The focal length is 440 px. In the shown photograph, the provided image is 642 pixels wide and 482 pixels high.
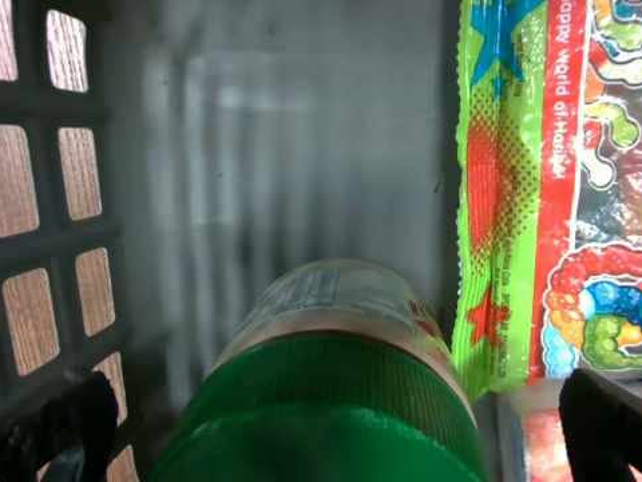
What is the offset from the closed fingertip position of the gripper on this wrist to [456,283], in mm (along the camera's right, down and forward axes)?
(41, -20, 44)

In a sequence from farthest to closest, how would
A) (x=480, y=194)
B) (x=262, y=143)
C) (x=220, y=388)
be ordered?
(x=262, y=143), (x=480, y=194), (x=220, y=388)

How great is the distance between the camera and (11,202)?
0.105 metres

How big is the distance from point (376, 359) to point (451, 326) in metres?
0.069

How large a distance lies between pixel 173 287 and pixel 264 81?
3.05 inches

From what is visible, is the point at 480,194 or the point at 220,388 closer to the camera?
the point at 220,388

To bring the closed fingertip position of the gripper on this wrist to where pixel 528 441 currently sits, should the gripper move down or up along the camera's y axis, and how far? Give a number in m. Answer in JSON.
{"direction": "down", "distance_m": 0.027}

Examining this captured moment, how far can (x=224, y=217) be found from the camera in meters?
0.151

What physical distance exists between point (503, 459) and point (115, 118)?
0.551 ft

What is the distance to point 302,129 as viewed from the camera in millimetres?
142

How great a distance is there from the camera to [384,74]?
133 mm

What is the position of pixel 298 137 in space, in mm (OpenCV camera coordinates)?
(-7, -34, 143)

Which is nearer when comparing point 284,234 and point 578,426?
point 578,426

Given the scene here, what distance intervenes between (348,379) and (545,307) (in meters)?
0.078

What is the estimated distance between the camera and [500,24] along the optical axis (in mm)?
112

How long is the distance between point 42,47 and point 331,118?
0.259 ft

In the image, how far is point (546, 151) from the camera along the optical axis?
111mm

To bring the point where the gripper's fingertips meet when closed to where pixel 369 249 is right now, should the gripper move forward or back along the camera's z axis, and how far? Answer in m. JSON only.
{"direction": "forward", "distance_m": 0.053}

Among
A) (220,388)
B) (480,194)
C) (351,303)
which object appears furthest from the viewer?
(480,194)

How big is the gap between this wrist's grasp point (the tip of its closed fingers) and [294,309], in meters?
0.022

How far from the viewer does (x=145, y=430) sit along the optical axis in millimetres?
158

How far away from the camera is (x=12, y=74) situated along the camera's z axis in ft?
0.339

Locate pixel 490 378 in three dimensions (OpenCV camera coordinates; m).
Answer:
(0.054, 0.044, 0.137)

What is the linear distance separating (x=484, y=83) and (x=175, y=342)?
13.3cm

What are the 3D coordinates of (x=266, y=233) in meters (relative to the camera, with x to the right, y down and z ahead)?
(-0.019, -0.003, 0.152)

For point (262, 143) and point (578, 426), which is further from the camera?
point (262, 143)

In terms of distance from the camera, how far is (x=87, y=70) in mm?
125
